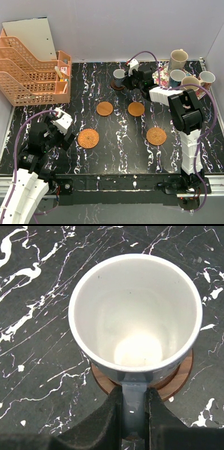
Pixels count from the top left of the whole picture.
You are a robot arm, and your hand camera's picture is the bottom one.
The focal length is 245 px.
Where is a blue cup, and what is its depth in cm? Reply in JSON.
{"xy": [135, 316], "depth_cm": 16.1}
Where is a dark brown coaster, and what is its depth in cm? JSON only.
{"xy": [173, 386], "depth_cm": 20.2}
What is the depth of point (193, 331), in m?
0.12
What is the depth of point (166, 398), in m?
0.20
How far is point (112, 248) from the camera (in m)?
0.25
